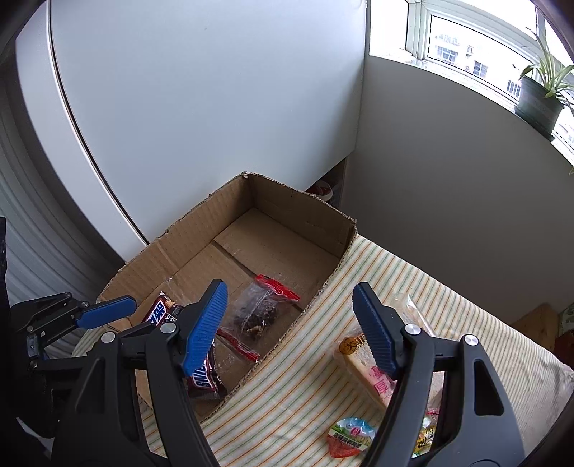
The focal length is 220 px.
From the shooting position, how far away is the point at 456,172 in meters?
0.455

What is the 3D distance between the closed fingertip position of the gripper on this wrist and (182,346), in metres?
0.076

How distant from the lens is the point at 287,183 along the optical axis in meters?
0.466

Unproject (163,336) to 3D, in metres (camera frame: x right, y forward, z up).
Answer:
(-0.047, 0.066, -0.041)

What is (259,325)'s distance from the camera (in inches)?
7.36

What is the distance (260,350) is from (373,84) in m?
0.631

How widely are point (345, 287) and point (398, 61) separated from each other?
0.541m

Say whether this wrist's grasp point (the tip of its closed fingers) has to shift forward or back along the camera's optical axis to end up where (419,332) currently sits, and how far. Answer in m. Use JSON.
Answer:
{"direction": "back", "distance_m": 0.063}

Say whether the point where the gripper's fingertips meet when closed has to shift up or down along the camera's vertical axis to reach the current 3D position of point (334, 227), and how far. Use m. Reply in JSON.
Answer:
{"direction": "up", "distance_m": 0.036}

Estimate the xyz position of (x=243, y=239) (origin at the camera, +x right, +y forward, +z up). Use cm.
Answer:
(-5.7, 28.0, -1.6)

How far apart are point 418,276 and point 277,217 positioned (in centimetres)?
20.0

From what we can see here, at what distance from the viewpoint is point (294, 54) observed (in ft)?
0.927

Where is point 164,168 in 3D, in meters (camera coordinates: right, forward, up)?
(-0.150, 0.231, 0.070)

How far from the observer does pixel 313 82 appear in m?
0.357

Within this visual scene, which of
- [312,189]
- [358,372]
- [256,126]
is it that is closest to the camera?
[358,372]

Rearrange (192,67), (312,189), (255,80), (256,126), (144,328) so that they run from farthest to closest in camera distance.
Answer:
(312,189) > (256,126) > (255,80) > (192,67) > (144,328)

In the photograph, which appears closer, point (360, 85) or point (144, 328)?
point (144, 328)

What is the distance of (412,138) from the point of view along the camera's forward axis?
49.7 centimetres

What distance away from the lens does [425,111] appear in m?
0.424

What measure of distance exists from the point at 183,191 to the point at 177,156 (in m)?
0.051

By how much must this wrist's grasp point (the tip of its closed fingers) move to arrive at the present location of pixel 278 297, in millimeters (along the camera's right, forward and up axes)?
(-10, 79, -32)

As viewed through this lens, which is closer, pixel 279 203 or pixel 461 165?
pixel 279 203

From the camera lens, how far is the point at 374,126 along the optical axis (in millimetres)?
559

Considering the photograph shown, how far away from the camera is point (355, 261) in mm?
256

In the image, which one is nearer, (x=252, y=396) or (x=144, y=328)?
(x=144, y=328)

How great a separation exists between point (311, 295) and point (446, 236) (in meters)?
0.608
